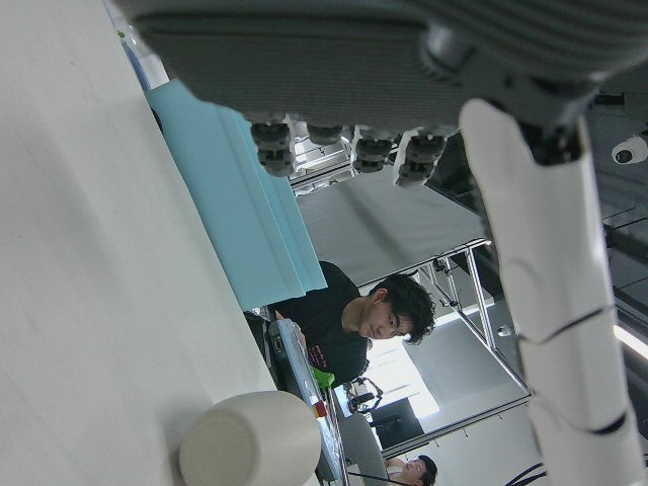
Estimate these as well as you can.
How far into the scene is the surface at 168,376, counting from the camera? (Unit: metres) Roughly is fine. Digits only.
0.32

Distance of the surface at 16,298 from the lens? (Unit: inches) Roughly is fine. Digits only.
8

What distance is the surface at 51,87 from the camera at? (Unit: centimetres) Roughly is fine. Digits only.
31

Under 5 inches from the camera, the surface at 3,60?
no

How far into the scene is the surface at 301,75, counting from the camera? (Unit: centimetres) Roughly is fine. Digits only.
8

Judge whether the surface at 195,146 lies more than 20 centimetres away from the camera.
yes

